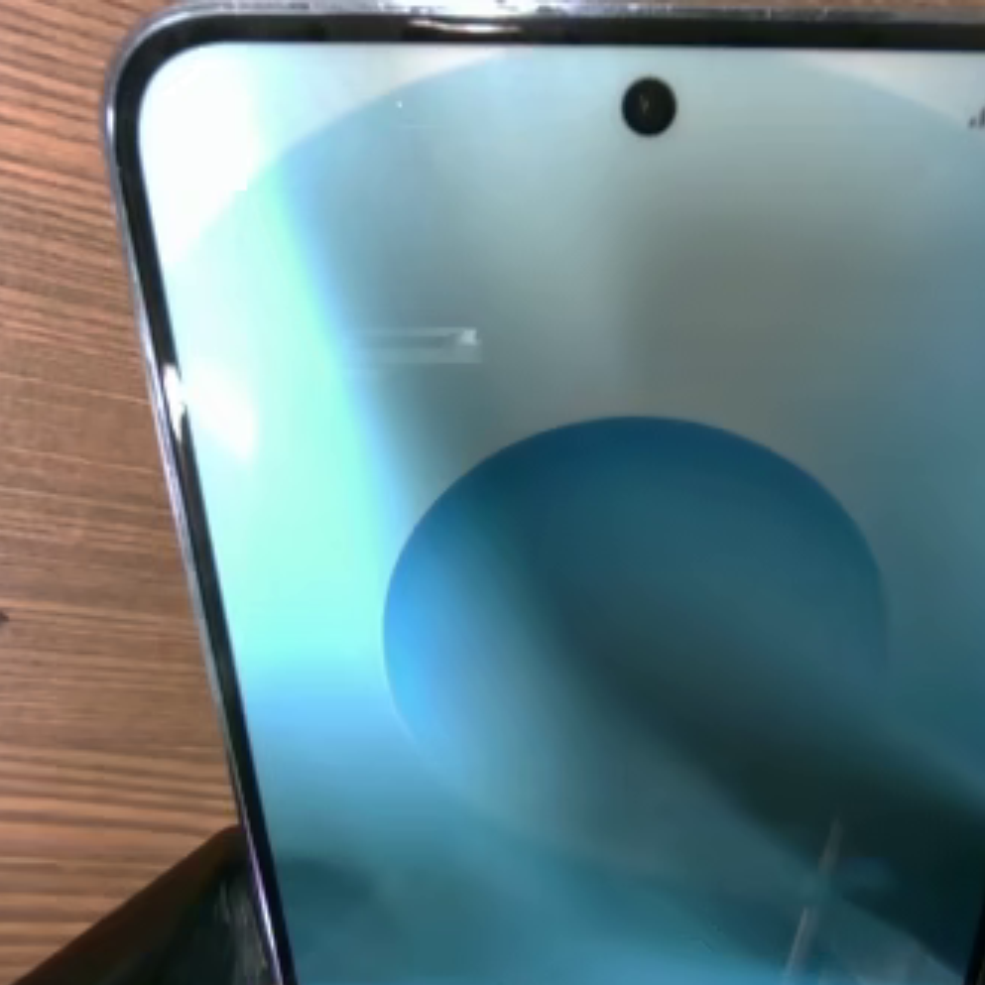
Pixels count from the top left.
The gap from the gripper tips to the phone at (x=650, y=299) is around 5.8 centimeters.
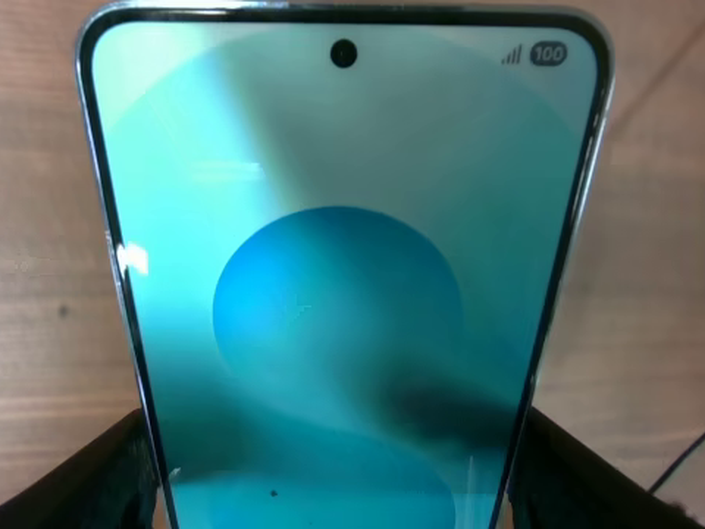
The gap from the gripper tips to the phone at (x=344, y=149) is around 5.6 centimeters.
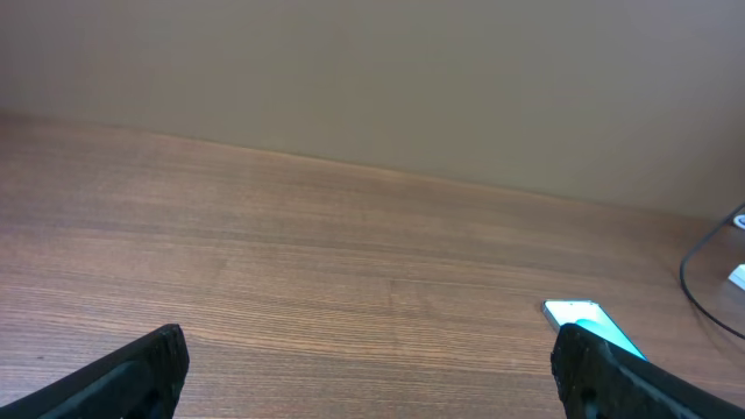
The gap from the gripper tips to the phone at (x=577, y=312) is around 37.2 centimeters.
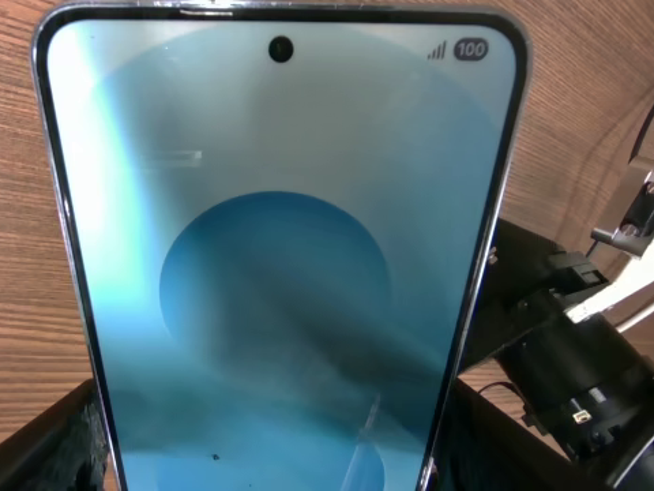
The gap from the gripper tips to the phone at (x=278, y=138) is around 5.8 centimeters.
